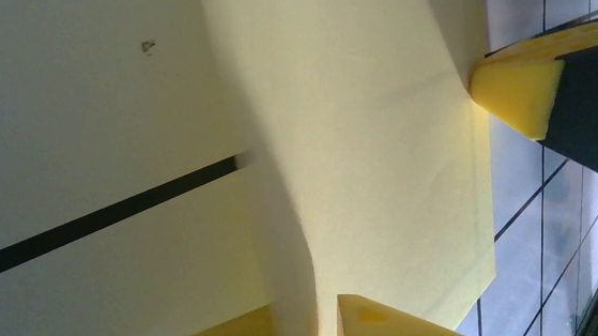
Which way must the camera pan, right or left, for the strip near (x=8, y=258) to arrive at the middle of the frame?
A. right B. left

B

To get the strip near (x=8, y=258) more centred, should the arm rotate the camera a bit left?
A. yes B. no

A

